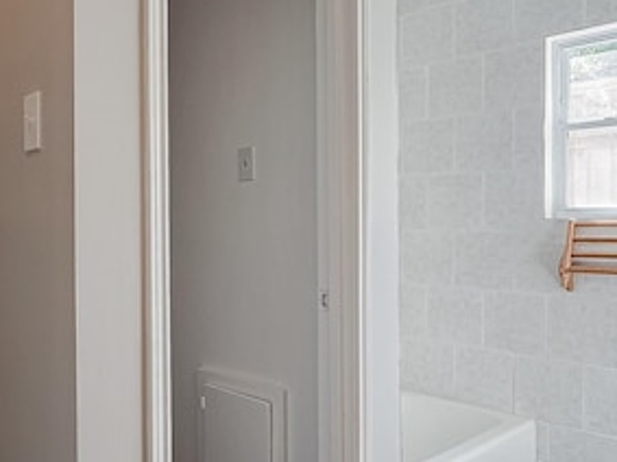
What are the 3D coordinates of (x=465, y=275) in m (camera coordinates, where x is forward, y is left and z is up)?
(3.45, -0.80, -0.23)

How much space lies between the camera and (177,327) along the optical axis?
242 centimetres

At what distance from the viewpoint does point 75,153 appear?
1.12 metres

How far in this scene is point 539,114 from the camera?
125 inches

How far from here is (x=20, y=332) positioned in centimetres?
130

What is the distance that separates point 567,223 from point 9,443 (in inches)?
103

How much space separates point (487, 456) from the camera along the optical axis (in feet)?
9.53

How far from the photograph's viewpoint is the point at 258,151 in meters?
2.07

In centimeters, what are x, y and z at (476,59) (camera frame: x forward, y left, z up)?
(337, -85, 90)

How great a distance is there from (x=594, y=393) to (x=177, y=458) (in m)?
1.90

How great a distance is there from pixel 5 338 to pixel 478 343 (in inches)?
102

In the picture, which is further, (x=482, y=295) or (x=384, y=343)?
(x=482, y=295)

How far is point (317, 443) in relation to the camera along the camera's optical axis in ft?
6.44

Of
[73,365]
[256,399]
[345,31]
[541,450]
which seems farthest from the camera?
[541,450]

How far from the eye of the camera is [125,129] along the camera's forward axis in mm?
1189

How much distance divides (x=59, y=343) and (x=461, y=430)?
248 centimetres

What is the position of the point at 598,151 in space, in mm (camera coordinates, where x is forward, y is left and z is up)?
(3125, -1337, 383)

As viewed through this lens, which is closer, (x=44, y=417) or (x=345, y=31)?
(x=44, y=417)

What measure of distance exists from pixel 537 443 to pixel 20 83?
2.91m

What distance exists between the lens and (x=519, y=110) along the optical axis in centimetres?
323

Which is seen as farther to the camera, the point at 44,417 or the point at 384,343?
the point at 384,343

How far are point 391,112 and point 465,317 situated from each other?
190 cm

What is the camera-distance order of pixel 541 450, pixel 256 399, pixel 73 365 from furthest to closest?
pixel 541 450 → pixel 256 399 → pixel 73 365
